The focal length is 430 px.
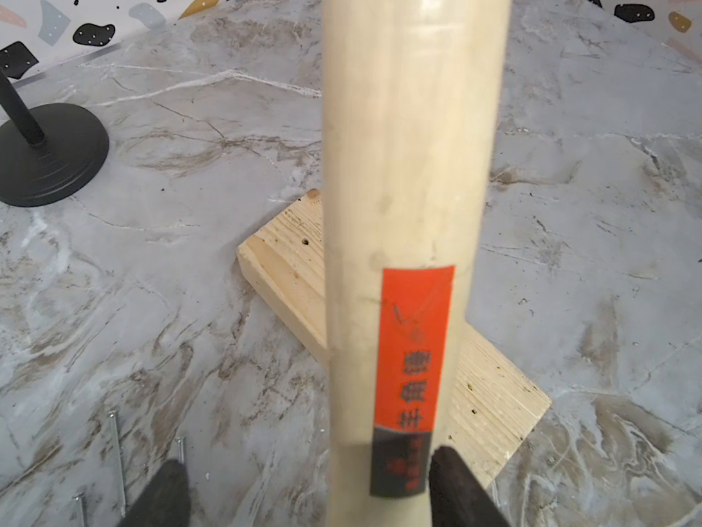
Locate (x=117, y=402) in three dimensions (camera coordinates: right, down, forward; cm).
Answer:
(-15.8, 8.7, 27.9)

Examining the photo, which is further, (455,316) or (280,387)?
(280,387)

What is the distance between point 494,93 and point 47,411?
32.1cm

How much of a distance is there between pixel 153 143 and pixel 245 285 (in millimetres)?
174

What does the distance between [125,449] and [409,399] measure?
244mm

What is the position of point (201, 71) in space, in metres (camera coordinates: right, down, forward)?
(-0.162, -0.194, 0.438)

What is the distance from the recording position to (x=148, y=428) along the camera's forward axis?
0.274m

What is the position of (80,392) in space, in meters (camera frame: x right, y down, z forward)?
(-0.185, 0.082, 0.279)

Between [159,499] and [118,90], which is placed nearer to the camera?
[159,499]

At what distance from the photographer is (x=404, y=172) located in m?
0.078

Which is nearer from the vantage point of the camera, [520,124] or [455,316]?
[455,316]

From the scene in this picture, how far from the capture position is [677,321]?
343 millimetres

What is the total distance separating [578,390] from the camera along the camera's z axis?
1.025 ft

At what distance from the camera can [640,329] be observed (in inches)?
13.28

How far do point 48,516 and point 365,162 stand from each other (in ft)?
0.965

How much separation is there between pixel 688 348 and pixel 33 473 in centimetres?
43.7

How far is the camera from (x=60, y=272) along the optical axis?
317 mm

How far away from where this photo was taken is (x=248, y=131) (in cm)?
40.2

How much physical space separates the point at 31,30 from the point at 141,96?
156mm

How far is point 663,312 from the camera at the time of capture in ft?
1.131

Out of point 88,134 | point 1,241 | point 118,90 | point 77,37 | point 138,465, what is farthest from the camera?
point 77,37

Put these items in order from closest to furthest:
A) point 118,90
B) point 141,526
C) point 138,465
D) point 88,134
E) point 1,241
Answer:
point 141,526
point 138,465
point 1,241
point 88,134
point 118,90

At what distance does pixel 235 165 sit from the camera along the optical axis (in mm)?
381
